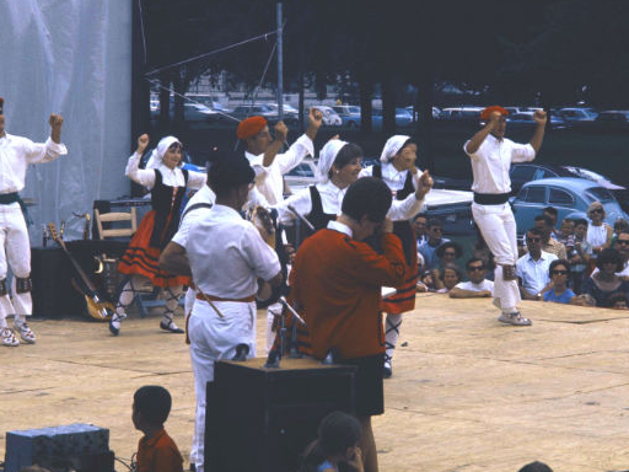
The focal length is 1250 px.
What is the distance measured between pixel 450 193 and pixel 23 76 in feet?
35.4

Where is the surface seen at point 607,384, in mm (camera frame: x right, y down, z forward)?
(2117, 1070, 9107)

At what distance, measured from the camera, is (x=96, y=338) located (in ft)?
37.1

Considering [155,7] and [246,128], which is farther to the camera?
[155,7]

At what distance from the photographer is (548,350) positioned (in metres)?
10.4

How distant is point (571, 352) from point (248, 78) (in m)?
24.2

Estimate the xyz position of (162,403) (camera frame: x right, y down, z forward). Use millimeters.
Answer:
(-694, 767, 5717)

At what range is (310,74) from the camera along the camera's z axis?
43908 mm

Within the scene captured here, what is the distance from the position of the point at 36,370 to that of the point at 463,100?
205ft

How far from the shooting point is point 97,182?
14464 millimetres

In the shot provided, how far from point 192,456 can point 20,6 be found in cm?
848

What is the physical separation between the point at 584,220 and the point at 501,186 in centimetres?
567

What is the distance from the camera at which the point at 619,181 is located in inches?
1539

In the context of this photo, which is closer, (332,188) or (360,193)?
(360,193)

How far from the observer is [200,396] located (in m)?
6.29

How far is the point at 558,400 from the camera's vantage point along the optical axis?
8.53 metres

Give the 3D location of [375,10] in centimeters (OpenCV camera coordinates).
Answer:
(189, -700, 3888)

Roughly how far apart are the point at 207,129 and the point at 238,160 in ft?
169

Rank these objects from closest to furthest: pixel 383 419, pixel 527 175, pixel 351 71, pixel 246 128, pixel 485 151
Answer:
pixel 383 419 < pixel 246 128 < pixel 485 151 < pixel 527 175 < pixel 351 71

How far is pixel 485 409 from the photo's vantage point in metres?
8.19

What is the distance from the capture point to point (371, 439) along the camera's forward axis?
19.8 feet

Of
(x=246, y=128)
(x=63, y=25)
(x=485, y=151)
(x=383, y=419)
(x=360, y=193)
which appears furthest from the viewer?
(x=63, y=25)

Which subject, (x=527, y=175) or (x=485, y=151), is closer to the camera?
(x=485, y=151)
